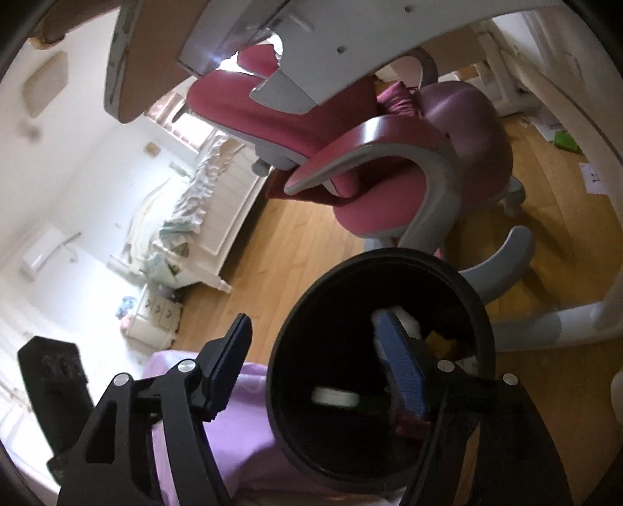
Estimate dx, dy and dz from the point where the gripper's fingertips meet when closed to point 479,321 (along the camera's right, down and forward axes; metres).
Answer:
(0.132, 0.013, 0.025)

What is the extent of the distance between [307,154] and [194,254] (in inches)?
61.41

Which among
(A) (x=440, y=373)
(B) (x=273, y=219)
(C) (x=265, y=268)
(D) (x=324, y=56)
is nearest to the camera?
(A) (x=440, y=373)

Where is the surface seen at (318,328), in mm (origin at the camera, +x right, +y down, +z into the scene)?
(10, 106, 360)

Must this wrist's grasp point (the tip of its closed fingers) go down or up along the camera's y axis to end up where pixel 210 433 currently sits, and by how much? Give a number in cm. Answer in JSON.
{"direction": "down", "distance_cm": 17.4}

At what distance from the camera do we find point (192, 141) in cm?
351.2

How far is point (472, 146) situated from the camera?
28.3 cm

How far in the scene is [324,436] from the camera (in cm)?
25.9

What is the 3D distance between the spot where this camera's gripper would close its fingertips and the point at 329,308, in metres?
0.233

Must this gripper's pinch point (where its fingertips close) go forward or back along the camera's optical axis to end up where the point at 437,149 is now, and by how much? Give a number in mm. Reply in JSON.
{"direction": "forward", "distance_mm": 63}

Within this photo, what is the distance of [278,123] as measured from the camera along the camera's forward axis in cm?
30.3

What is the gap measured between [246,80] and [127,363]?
3.025 metres

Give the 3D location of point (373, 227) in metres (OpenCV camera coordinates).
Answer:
(0.112, -0.058, 0.427)

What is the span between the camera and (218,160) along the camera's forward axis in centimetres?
182.6

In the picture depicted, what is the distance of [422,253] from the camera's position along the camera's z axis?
23.1 centimetres

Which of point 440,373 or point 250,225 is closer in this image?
point 440,373

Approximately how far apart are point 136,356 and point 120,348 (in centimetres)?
22.3

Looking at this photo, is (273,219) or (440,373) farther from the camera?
(273,219)

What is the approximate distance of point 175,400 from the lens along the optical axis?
0.173 ft

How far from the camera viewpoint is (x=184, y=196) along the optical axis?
5.465 ft

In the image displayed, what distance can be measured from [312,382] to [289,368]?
0.048 meters

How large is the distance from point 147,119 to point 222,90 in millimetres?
4476

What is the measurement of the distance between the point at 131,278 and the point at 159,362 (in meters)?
3.439

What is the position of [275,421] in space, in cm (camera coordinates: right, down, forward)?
(-4.6, 20.0, 24.8)

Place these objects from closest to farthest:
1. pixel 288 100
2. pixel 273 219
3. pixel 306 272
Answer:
1. pixel 288 100
2. pixel 306 272
3. pixel 273 219

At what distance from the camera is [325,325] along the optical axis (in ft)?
1.195

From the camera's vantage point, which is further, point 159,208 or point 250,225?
point 159,208
